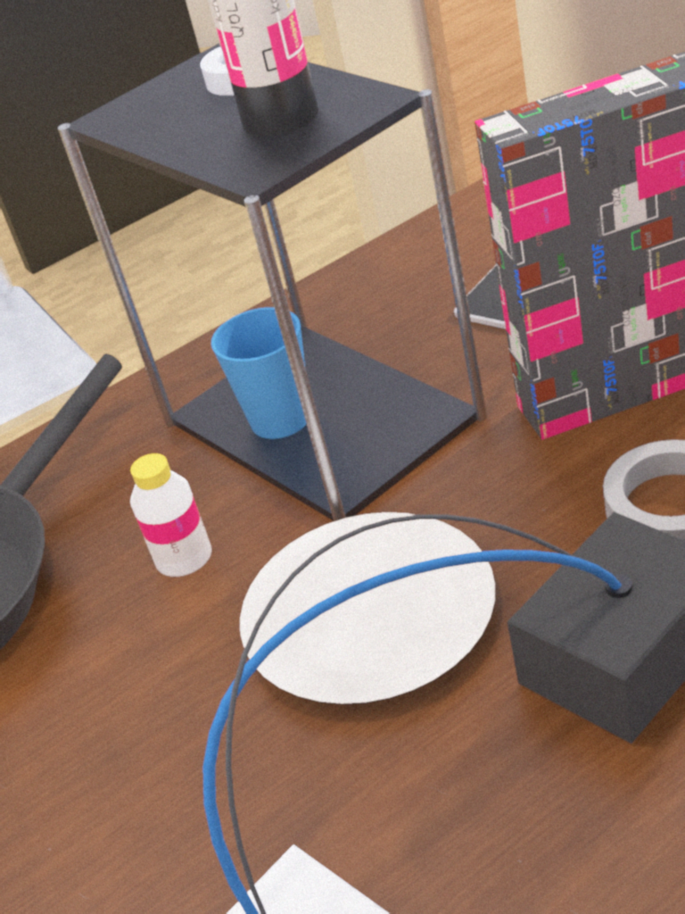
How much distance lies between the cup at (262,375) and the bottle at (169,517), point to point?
About 163 mm
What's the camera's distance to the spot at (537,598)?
About 933 mm
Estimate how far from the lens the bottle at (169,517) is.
About 1088 mm
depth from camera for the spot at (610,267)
About 1083 mm
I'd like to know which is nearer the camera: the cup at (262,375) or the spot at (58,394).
The cup at (262,375)
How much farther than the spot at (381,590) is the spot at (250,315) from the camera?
About 161 mm
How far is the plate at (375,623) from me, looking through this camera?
About 1036 mm
